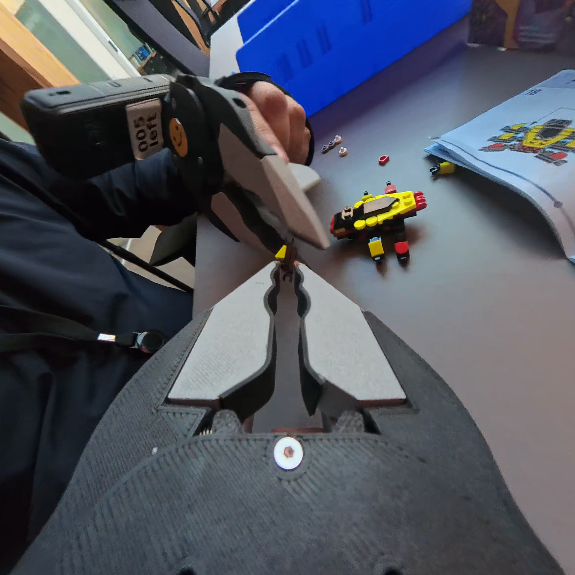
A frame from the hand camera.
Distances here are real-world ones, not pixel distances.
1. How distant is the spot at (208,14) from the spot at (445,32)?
Approx. 4.263 m
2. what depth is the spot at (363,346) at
Approx. 0.080 m
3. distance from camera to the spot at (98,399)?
Approx. 0.232 m
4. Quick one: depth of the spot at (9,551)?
Approx. 0.190 m
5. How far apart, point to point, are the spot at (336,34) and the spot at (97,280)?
Approx. 0.383 m
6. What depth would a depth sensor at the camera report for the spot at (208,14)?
Approx. 2.980 m
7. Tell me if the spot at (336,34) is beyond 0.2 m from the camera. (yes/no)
Yes
